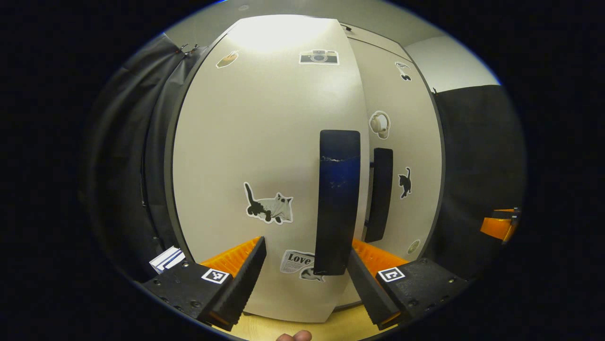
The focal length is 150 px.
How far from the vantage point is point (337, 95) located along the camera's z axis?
0.136 m

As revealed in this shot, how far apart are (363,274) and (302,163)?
0.388 ft

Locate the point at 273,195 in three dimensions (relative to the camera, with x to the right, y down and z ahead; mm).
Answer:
(-27, 26, 144)

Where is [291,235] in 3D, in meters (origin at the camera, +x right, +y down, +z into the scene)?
(-0.010, 0.074, 0.144)

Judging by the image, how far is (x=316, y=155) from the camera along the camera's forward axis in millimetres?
140

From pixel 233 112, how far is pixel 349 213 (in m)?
0.163

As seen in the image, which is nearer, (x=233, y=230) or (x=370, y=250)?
(x=370, y=250)

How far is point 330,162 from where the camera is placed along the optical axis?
0.111m

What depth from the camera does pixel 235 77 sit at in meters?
0.142

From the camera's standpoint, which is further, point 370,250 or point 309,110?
point 309,110

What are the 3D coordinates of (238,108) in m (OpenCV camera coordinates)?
(-0.069, -0.079, 0.143)

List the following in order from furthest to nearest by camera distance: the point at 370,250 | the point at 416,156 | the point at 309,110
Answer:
the point at 416,156
the point at 309,110
the point at 370,250

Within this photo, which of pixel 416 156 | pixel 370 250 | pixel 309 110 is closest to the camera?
pixel 370 250

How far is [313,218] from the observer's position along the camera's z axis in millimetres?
141

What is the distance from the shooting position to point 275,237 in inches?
5.71

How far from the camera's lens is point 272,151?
0.143 metres

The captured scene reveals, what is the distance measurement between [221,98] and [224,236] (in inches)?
7.42

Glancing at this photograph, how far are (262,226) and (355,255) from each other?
0.098 m

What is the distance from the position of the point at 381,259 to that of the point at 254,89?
22.6cm

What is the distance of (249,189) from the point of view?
0.476ft

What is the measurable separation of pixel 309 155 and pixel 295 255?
4.84 inches

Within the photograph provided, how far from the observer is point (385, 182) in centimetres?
17.5

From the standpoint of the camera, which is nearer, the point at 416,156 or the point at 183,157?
the point at 183,157
